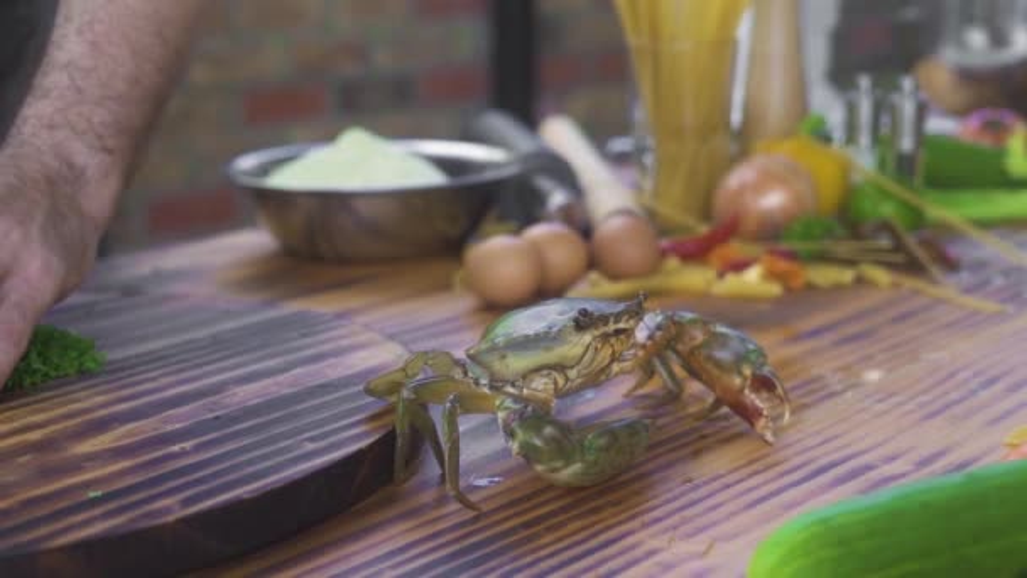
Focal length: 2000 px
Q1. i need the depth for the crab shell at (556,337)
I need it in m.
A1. 1.030m

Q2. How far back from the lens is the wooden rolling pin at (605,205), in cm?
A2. 142.0cm

